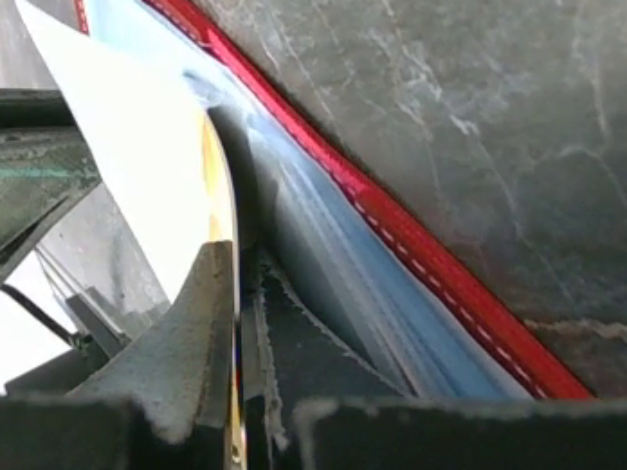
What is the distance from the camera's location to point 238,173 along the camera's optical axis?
14.5 centimetres

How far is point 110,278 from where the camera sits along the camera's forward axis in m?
0.382

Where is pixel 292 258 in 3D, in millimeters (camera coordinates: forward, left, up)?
(137, 4, -4)

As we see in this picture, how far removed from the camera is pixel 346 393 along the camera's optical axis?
0.082 m

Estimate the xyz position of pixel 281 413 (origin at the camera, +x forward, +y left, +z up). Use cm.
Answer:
(7.4, 0.3, -1.6)

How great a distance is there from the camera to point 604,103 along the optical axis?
0.067 meters

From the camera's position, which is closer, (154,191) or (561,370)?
(561,370)

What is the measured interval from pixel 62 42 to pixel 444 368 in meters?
0.108

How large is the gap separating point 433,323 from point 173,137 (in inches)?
3.00

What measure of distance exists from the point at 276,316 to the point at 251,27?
0.145 ft

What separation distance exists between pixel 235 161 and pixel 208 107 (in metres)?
0.012

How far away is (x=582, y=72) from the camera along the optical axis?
0.067 m

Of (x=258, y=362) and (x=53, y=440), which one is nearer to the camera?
(x=53, y=440)

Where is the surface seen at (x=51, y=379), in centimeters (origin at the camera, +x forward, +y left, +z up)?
(45.0, 15.3, -8.4)

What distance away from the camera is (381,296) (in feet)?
0.374

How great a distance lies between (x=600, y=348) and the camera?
8.3 cm

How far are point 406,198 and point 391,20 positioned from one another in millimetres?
25

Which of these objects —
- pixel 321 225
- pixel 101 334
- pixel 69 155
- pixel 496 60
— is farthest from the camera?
pixel 101 334

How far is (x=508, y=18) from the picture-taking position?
71mm

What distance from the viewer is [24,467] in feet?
0.107

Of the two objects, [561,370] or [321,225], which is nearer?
[561,370]

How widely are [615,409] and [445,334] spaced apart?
6.7 centimetres

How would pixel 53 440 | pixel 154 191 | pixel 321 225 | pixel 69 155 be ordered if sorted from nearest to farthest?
1. pixel 53 440
2. pixel 321 225
3. pixel 154 191
4. pixel 69 155
